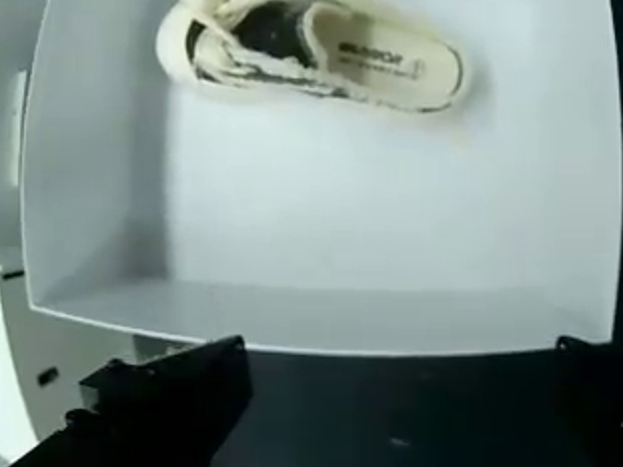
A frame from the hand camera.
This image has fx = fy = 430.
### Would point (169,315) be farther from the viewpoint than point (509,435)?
no

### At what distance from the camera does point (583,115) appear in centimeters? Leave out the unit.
21.4

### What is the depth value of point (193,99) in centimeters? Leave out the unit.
36.2

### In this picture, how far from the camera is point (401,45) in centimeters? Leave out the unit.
29.6

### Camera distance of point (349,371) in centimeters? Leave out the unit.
35.8

